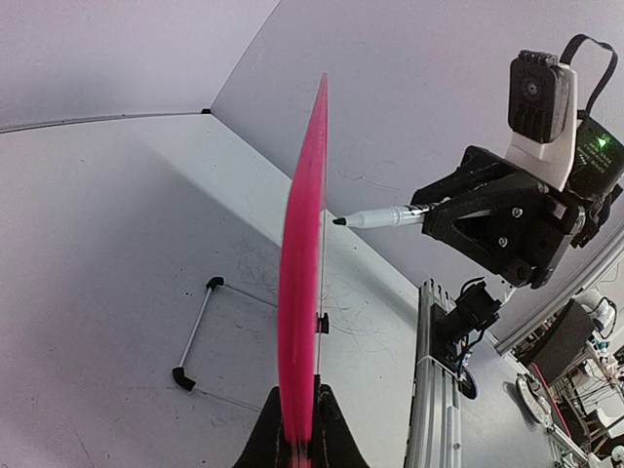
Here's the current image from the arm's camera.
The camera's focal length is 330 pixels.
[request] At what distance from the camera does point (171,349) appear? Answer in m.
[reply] Its depth is about 0.30 meters.
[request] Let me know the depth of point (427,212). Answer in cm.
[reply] 17 centimeters or so.
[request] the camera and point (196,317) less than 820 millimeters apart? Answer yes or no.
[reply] Yes
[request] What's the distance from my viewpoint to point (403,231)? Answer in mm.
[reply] 802 millimeters, roughly.
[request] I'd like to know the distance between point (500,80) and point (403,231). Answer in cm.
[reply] I get 44 centimeters.
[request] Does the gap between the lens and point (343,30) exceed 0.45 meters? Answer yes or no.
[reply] Yes
